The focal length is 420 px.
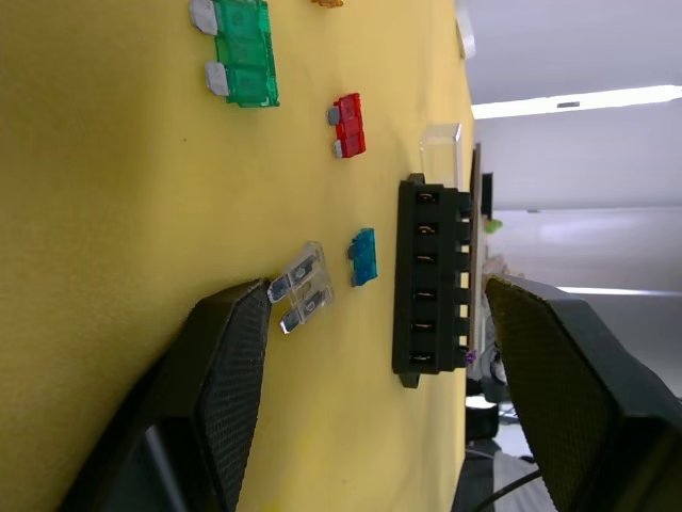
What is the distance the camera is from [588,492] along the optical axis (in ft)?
0.20

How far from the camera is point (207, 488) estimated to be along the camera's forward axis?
0.06 m

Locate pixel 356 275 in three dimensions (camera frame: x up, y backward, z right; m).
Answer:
(-0.007, -0.150, 0.005)

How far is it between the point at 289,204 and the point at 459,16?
0.40 m

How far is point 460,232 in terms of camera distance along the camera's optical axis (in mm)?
210

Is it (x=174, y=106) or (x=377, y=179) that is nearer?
(x=174, y=106)

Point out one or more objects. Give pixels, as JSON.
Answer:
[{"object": "clear cover", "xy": [439, 150]}]

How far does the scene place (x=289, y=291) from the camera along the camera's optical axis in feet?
0.34

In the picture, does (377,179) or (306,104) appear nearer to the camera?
(306,104)

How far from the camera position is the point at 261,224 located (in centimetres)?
9.5

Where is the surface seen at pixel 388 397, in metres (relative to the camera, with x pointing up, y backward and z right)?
(-0.066, -0.198, 0.022)

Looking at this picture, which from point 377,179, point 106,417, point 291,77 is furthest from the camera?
point 377,179

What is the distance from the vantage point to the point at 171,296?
0.07 m

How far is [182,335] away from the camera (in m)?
0.07

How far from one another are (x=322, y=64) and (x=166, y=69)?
0.06m

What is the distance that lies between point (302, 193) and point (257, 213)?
2.3 cm

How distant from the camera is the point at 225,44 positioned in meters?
0.08

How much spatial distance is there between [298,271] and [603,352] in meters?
0.07
